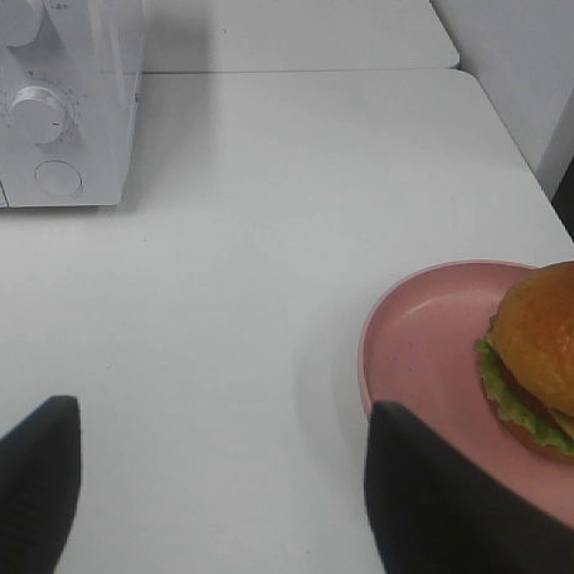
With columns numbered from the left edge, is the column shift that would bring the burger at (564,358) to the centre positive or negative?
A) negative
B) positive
A) negative
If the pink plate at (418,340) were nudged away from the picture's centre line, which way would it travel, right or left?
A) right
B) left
A) right
